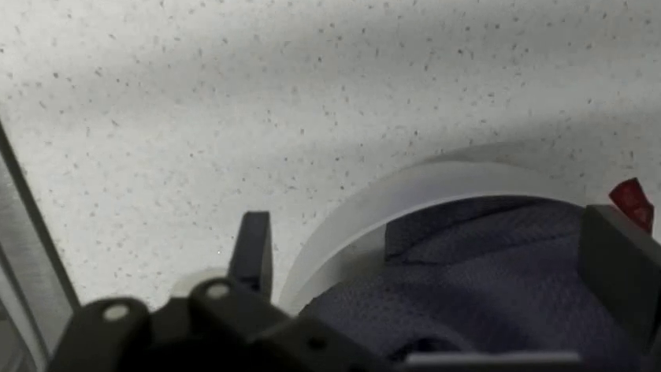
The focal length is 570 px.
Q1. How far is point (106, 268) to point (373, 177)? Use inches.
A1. around 6.9 in

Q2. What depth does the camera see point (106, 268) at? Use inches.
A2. around 14.0 in

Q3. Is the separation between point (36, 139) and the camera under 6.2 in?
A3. no

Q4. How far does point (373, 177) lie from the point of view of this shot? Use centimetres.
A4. around 33.7 cm

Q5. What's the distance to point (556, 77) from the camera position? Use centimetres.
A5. around 31.5 cm

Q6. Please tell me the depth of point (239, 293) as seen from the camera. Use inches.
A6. around 4.4 in

